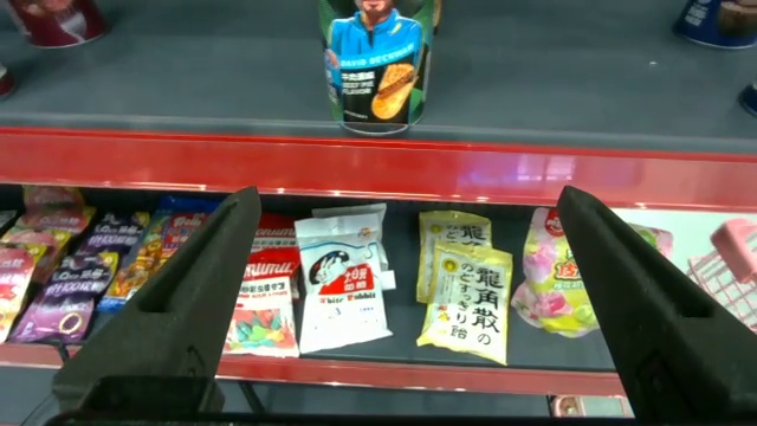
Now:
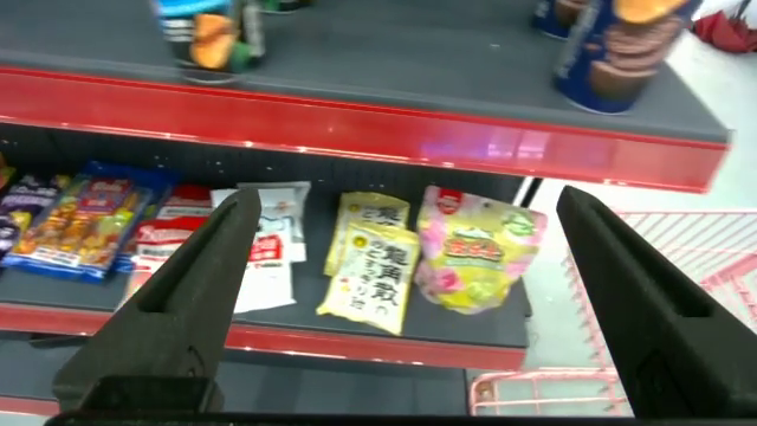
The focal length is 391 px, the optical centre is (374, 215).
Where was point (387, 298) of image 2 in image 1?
[488, 325]
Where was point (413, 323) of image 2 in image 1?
[517, 350]
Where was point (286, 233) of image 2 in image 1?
[376, 261]
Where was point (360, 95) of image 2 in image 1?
[543, 136]
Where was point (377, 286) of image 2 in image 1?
[477, 313]
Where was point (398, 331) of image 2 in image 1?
[503, 360]
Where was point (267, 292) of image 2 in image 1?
[363, 325]
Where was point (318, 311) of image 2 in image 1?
[418, 343]
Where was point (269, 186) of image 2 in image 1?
[348, 211]
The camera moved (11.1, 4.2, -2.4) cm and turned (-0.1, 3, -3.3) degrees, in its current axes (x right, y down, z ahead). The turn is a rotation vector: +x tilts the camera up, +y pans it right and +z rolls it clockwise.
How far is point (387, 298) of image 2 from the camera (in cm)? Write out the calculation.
In image 1: (488, 325)
Lens distortion: small
Corrected for the turn = (488, 325) rotated by (0.1, -3, 3.3) degrees = (460, 329)
Parallax in x = 460 - 387 = 73 px
Pixels from centre = 460 - 374 = 86 px
Depth = (focal length * move right - pixels from centre * move ahead) / parallax = (391 * 11.1 - 86 * (-2.4)) / 73 = (4340.1 - (-206.4)) / 73 = 4546.5 / 73 = 62.3 cm
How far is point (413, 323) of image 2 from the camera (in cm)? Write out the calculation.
In image 1: (517, 350)
Lens distortion: small
Corrected for the turn = (517, 350) rotated by (0.1, -3, 3.3) degrees = (486, 354)
Parallax in x = 486 - 413 = 73 px
Pixels from centre = 486 - 374 = 112 px
Depth = (focal length * move right - pixels from centre * move ahead) / parallax = (391 * 11.1 - 112 * (-2.4)) / 73 = (4340.1 - (-268.8)) / 73 = 4608.9 / 73 = 63.1 cm
